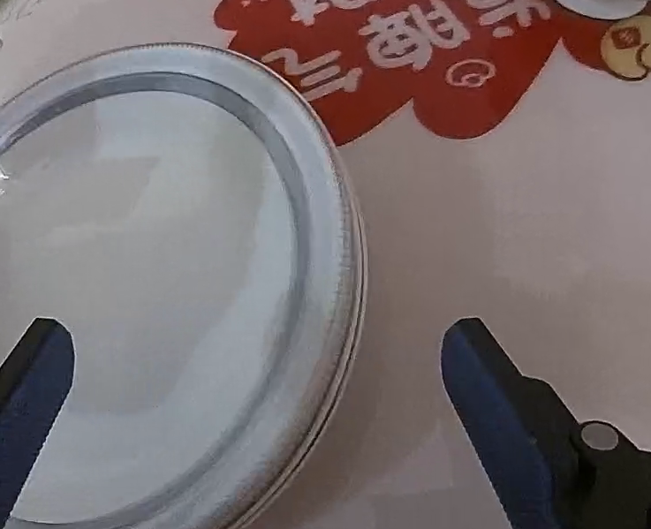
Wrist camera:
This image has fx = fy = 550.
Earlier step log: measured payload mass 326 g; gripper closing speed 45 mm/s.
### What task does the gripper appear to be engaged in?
Probably grasping round, plate-like items

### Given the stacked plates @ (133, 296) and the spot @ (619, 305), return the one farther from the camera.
the stacked plates

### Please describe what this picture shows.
Two dark gripper fingers are positioned over a pale surface with a round, silvery-rimmed, plate-like stack on the left and a red decoration with light-coloured characters at the top.

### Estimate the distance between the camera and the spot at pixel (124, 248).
7.7 in

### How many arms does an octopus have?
Eight arms

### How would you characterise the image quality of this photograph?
The image is somewhat soft and grainy, with muted colours.

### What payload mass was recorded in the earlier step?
326 g

